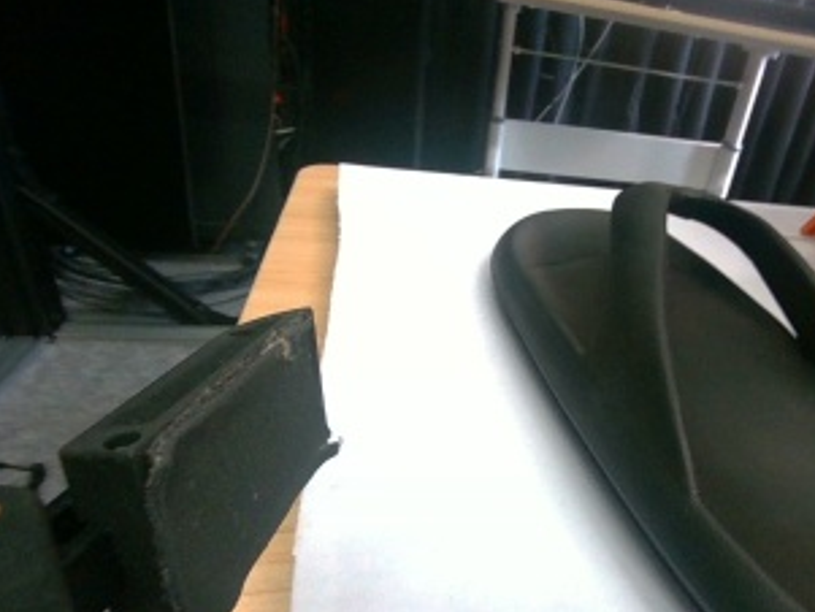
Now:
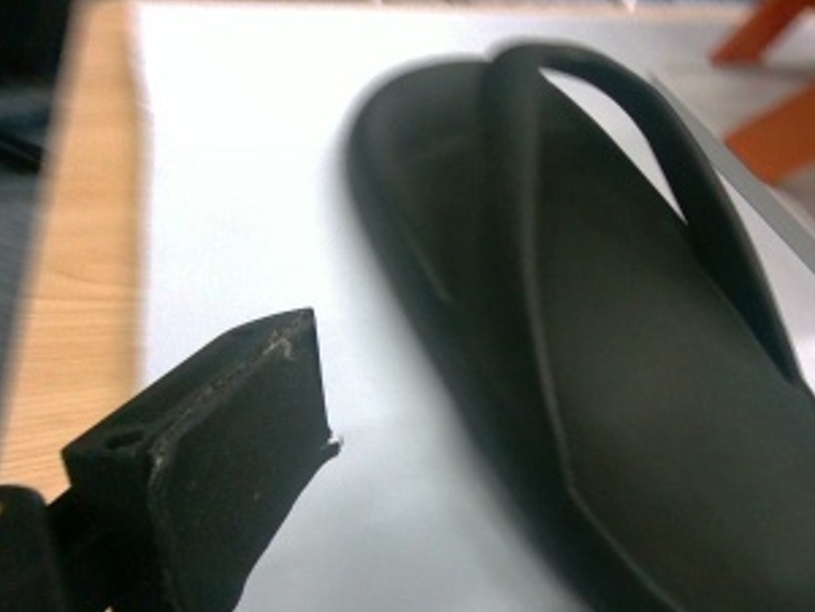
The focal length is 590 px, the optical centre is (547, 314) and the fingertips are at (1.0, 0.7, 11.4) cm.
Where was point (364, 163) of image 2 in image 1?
[508, 265]
